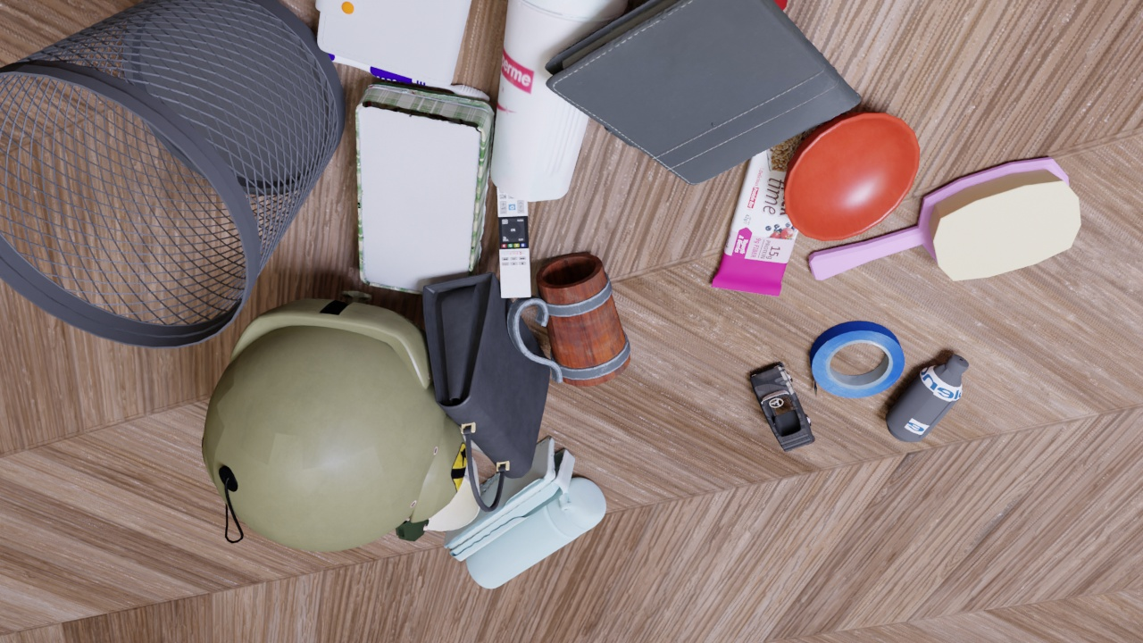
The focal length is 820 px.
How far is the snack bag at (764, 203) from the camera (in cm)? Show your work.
Endpoints: (794, 136), (746, 292)
Physical size ≈ 15.1 cm
Apparent size = √((794 − 746)² + (292 − 136)²) = 163 px
Depth = focal length × physical size / apparent size = 820 × 15.1 / 163 = 76.0 cm
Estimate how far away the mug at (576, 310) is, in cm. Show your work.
Endpoints: (552, 258), (591, 385)
Physical size ≈ 13.1 cm
Apparent size = √((591 − 552)² + (385 − 258)²) = 133 px
Depth = focal length × physical size / apparent size = 820 × 13.1 / 133 = 80.8 cm
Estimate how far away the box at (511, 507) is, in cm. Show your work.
Endpoints: (456, 560), (567, 450)
Physical size ≈ 18.9 cm
Apparent size = √((567 − 456)² + (560 − 450)²) = 156 px
Depth = focal length × physical size / apparent size = 820 × 18.9 / 156 = 99.3 cm
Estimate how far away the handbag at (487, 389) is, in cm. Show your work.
Endpoints: (425, 286), (529, 470)
Physical size ≈ 20.3 cm
Apparent size = √((529 − 425)² + (470 − 286)²) = 211 px
Depth = focal length × physical size / apparent size = 820 × 20.3 / 211 = 78.9 cm
